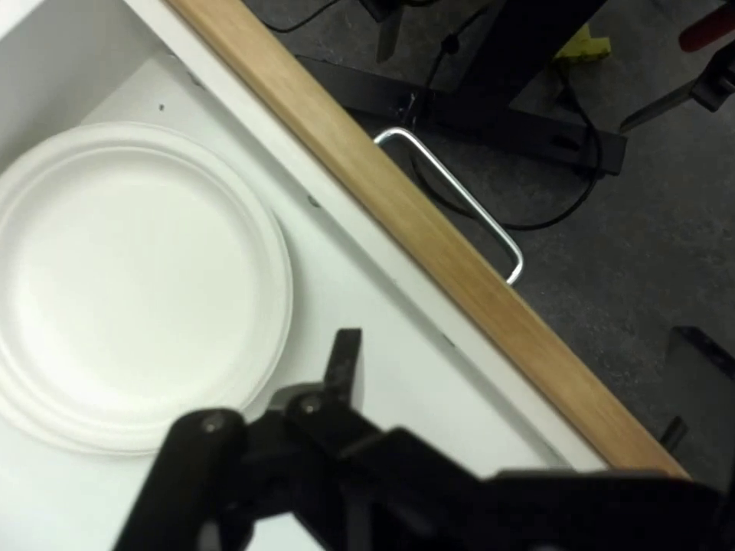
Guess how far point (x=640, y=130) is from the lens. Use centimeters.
103.2
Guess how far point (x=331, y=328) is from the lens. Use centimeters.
32.8
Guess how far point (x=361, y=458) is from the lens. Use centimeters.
9.2
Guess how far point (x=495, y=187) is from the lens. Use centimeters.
102.8
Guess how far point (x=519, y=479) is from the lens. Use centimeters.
9.4
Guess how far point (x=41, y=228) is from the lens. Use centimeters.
31.3
